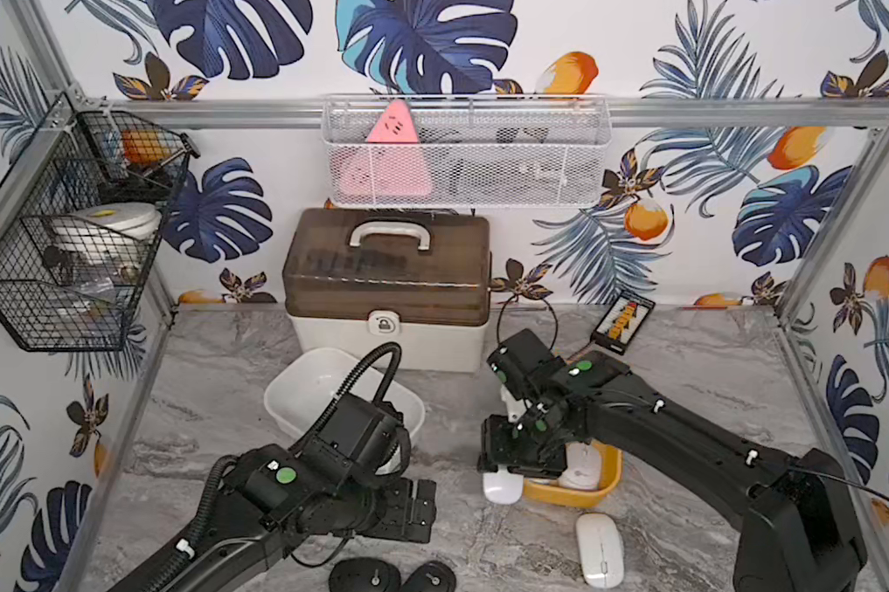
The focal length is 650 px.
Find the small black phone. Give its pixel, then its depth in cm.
(624, 320), 119.9 cm
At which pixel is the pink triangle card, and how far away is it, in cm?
(390, 165), 88.5 cm
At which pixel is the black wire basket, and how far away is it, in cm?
(62, 261), 95.7 cm
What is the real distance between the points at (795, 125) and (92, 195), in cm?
104.3
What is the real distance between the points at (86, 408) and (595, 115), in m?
0.891
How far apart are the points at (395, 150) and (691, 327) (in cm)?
63.7
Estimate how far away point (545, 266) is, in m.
1.205
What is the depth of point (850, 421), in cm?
110.1
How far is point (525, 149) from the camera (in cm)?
103.2
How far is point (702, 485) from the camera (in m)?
0.545
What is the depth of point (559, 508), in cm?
97.3
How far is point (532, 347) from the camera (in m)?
0.729
